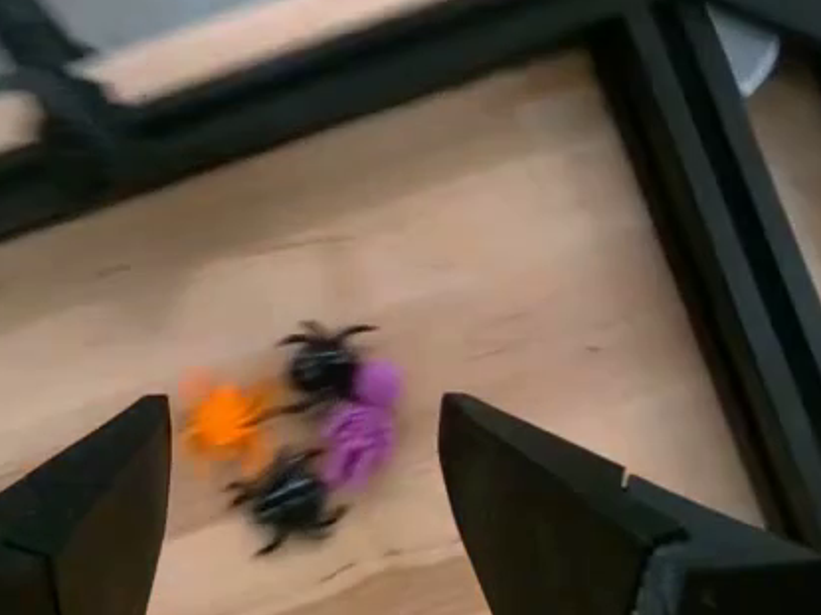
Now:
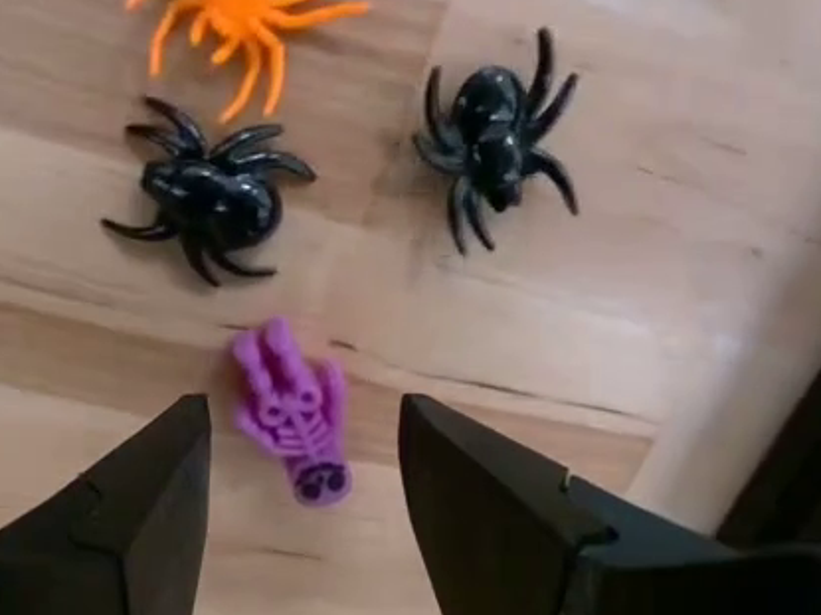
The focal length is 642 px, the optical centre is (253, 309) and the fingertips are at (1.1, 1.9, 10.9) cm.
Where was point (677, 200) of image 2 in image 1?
[518, 356]
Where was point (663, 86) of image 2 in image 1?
[454, 315]
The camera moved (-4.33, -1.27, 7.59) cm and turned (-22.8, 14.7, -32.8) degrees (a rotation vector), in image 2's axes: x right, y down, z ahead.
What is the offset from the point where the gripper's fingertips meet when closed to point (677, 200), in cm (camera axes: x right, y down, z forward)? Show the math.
Same point in image 1: (518, 356)
Lens distortion: small
With the camera's turn undone = (518, 356) rotated by (22.8, -14.7, 32.8) degrees = (356, 199)
Parallax in x = 356 - 677 = -321 px
Pixels from centre = 356 - 253 = 103 px
Depth = (focal length · move right - pixels from centre · move ahead) / parallax = (642 · (-4.33) - 103 · 7.59) / (-321) = (-2779.86 - 781.77) / (-321) = -3561.63 / (-321) = 11.1 cm
Right of the camera = (x - centre x) · depth / focal length = (677 - 253) · 11.1 / 642 = 7.3 cm
Down from the camera = (y - centre y) · depth / focal length = (200 - 309) · 11.1 / 642 = -1.9 cm
From the fingertips = (right, down, depth) - fingertips = (7.3, -1.9, 11.1) - (1.1, 1.9, 10.9) = (6.2, -3.8, 0.2) cm
Would closing now pinch that exact spot? no
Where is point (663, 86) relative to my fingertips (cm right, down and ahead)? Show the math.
Same point in image 1: (454, 315)
Lens distortion: small
With the camera's turn undone = (454, 315) rotated by (22.8, -14.7, 32.8) degrees = (332, 131)
Parallax in x = 332 - 663 = -331 px
Pixels from centre = 332 - 253 = 79 px
Depth = (focal length · move right - pixels from centre · move ahead) / parallax = (642 · (-4.33) - 79 · 7.59) / (-331) = (-2779.86 - 599.61) / (-331) = -3379.47 / (-331) = 10.2 cm
Right of the camera = (x - centre x) · depth / focal length = (663 - 253) · 10.2 / 642 = 6.5 cm
Down from the camera = (y - centre y) · depth / focal length = (86 - 309) · 10.2 / 642 = -3.5 cm
From the fingertips = (right, down, depth) - fingertips = (6.5, -3.5, 10.2) - (1.1, 1.9, 10.9) = (5.4, -5.4, -0.7) cm
Would closing now pinch that exact spot? no
